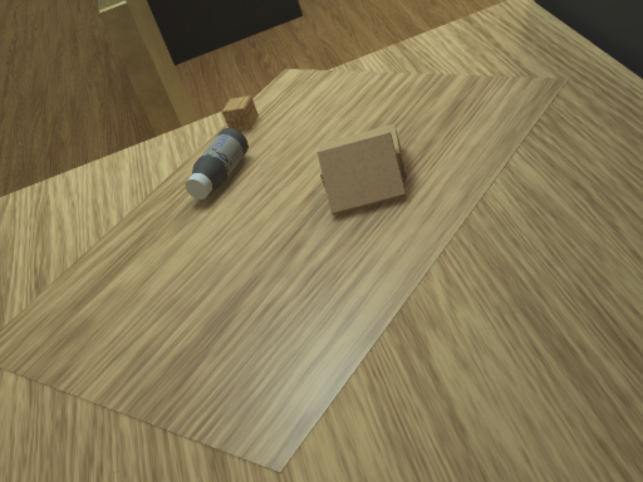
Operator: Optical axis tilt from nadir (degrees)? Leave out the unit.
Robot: 55
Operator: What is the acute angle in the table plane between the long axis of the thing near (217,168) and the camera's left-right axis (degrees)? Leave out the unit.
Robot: 67
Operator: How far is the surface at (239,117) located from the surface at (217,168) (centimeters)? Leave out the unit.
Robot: 14
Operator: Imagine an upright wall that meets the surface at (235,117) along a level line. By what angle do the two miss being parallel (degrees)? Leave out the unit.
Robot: 1
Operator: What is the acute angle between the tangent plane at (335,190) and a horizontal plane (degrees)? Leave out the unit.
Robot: 43
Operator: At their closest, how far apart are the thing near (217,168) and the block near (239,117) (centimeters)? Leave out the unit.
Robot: 6
